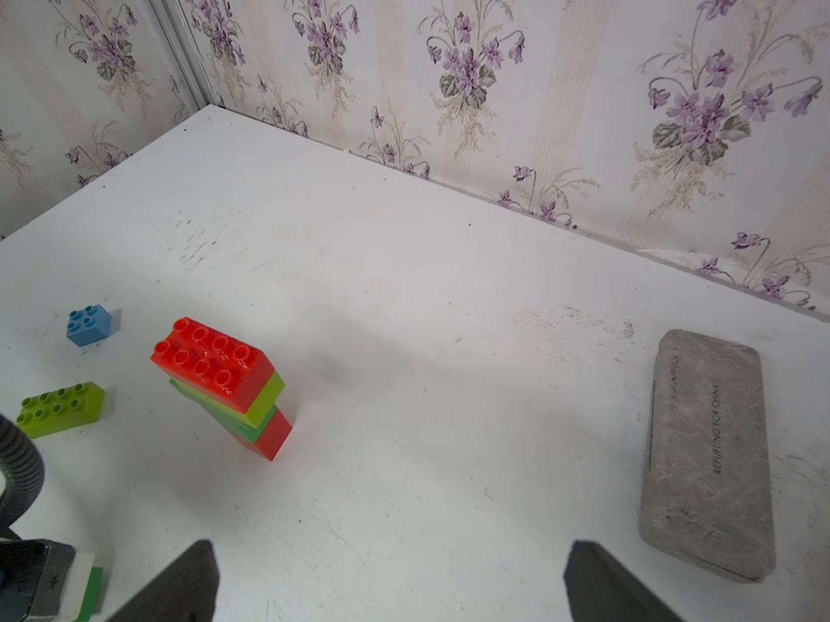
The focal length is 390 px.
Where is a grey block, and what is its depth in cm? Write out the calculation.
Pixel: (705, 454)
Edges: (705, 567), (725, 340)
Span in the image = √((725 - 705)² + (567 - 340)²) = 228 px
Actual span ≈ 16.3 cm
Depth = focal length · actual span / span in the image = 390 · 16.3 / 228 = 27.9 cm
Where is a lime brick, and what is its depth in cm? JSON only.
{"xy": [59, 407], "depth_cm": 36.1}
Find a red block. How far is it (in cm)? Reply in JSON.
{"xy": [222, 383], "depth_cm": 21.2}
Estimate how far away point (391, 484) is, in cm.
31.0
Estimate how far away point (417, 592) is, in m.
0.270
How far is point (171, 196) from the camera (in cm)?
56.5
